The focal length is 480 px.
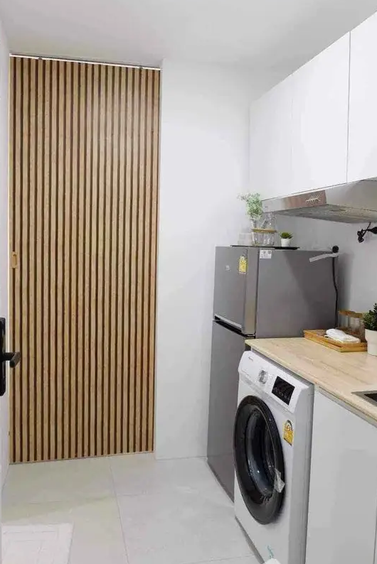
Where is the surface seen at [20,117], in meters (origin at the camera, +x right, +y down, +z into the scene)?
(-1.05, -1.03, 2.95)

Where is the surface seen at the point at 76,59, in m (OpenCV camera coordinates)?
(-0.72, -1.42, 3.02)

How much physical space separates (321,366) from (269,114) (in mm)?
1549

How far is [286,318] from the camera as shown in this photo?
272 centimetres

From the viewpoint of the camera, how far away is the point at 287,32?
2649mm

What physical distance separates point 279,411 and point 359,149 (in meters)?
1.14

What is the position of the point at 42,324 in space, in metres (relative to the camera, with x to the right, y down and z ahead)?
(-0.95, 0.28, 3.10)

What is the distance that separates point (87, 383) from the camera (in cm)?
320

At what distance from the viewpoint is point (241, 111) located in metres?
3.21

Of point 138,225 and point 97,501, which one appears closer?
point 97,501

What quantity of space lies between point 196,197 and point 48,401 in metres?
1.66

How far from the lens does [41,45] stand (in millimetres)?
2836

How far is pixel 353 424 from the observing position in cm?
164

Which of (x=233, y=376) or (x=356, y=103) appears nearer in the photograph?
(x=356, y=103)

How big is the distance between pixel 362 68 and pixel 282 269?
3.62ft

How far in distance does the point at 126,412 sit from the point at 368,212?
2.06 metres

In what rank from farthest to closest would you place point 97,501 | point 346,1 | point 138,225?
point 138,225, point 97,501, point 346,1

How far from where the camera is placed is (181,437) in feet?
10.7

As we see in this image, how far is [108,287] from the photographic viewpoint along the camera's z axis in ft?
10.4

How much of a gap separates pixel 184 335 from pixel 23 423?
120 centimetres

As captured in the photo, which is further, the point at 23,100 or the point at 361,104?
the point at 23,100

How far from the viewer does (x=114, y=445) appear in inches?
129

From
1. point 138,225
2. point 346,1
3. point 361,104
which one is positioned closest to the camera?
point 361,104
